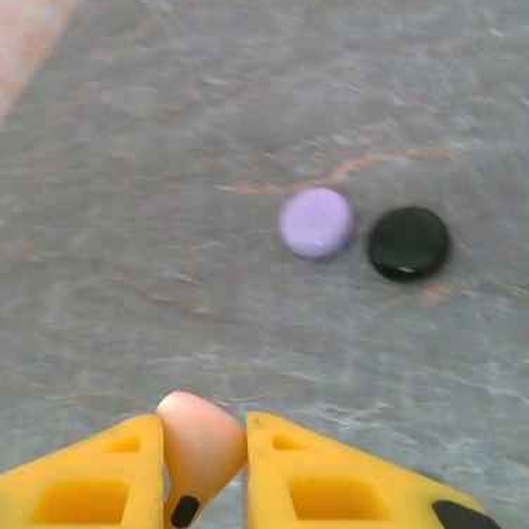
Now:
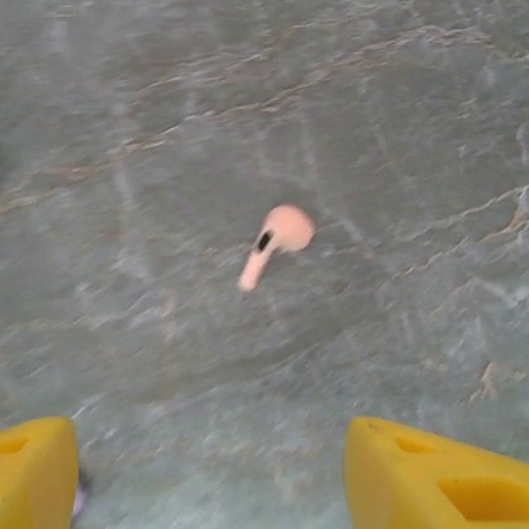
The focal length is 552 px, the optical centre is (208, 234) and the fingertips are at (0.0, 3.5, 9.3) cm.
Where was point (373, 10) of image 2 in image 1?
out of view
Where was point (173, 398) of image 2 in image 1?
out of view
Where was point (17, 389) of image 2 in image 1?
[413, 408]
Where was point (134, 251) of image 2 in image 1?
out of view
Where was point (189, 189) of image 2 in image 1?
out of view
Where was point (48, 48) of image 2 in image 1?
[526, 210]
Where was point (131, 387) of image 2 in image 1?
[506, 446]
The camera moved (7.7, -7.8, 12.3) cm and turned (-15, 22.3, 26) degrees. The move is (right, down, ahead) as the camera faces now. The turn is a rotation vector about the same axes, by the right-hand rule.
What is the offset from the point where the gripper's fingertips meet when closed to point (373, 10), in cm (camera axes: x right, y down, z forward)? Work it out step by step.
In image 1: out of view, so can't triangulate
Estimated depth ≈ 18.7 cm
Right of the camera = (x − centre x) × depth / focal length = (373 − 208) × 18.7 / 552 = 5.6 cm
Down from the camera = (y − centre y) × depth / focal length = (10 − 234) × 18.7 / 552 = -7.6 cm
From the fingertips = (right, down, depth) − fingertips = (5.6, -7.6, 18.7) − (0.0, 3.5, 9.3) = (5.6, -11.1, 9.4) cm
Is that point where the fingertips would close? no
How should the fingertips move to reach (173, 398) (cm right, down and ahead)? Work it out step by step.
In image 1: out of view, so can't triangulate
Estimated depth ≈ 19.9 cm
Right of the camera = (x − centre x) × depth / focal length = (173 − 208) × 19.9 / 552 = -1.3 cm
Down from the camera = (y − centre y) × depth / focal length = (398 − 234) × 19.9 / 552 = 5.9 cm
From the fingertips = (right, down, depth) − fingertips = (-1.3, 5.9, 19.9) − (0.0, 3.5, 9.3) = (-1.3, 2.4, 10.6) cm
Is that point where the fingertips would close? no
